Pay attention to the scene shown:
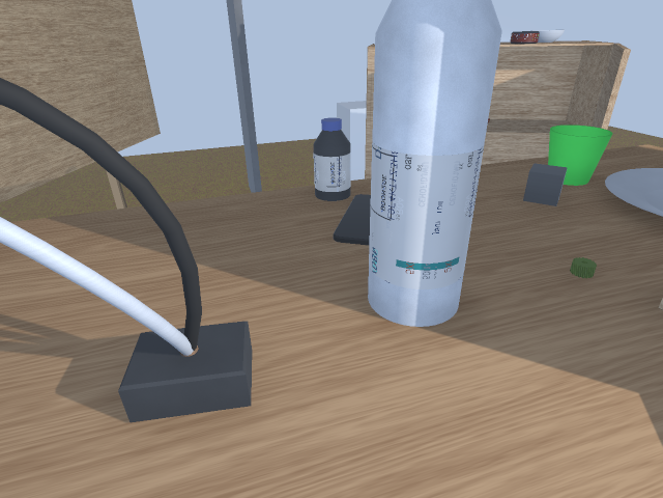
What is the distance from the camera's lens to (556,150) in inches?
26.16

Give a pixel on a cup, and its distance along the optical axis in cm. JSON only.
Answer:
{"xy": [577, 150], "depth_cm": 64.1}

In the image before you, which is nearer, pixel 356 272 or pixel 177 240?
pixel 177 240

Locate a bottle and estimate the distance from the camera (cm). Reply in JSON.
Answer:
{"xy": [332, 162], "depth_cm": 60.4}

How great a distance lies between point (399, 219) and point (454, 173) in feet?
0.177

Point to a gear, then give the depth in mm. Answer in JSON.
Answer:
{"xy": [583, 268], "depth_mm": 426}

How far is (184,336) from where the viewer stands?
0.891ft

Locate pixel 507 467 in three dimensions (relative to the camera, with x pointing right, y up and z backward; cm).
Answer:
(10.7, -13.3, -24.8)

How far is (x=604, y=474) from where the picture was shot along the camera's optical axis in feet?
0.797

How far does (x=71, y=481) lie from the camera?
24.5cm

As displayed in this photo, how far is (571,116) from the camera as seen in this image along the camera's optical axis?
1.537 meters

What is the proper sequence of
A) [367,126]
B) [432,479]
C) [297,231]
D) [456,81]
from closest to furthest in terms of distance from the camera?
[432,479], [456,81], [297,231], [367,126]

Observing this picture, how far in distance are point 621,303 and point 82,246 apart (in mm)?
608

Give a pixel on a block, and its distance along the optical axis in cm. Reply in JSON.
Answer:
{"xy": [544, 184], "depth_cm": 59.4}

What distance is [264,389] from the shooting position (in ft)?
1.002

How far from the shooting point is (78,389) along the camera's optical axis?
0.309 metres

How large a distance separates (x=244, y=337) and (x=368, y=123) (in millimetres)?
1300

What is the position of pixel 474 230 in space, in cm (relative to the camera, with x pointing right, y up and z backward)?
(18.7, 2.4, -53.3)

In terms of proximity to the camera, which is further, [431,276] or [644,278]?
[644,278]

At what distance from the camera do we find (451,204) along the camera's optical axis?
12.28 inches

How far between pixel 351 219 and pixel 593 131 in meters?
0.459
